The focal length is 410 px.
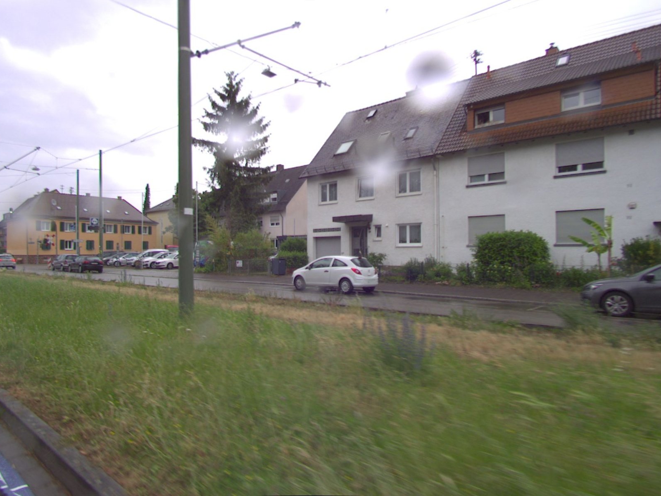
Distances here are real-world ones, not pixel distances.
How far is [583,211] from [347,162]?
12.7 metres

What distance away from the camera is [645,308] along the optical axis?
1023 centimetres

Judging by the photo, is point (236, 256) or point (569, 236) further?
point (236, 256)

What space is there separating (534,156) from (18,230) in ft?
229

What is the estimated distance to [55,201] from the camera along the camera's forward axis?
63775 mm

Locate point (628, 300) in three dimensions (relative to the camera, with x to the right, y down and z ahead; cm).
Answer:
(724, 125, 1038)

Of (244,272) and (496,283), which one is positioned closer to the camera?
(496,283)

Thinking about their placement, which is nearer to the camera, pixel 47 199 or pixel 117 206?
pixel 47 199

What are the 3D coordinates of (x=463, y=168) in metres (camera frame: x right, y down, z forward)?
(6.65, -3.86, 21.02)

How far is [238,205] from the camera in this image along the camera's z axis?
28930 millimetres

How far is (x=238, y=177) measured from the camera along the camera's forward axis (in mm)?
31685

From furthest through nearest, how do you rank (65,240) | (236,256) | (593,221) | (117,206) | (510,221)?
(117,206)
(65,240)
(236,256)
(510,221)
(593,221)

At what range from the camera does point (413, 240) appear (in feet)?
75.8

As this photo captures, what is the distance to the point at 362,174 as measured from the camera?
24.9m

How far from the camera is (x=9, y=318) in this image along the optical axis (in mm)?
7873

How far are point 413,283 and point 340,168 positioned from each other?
9.49 metres

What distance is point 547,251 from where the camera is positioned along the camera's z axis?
17.8 metres

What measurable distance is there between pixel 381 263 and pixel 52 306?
671 inches

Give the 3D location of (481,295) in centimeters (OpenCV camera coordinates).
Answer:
(552, 168, 1533)

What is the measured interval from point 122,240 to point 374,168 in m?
58.6

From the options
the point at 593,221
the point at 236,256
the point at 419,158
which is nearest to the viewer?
the point at 593,221

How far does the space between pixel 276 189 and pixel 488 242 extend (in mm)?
43543

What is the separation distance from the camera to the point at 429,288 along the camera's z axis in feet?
57.6
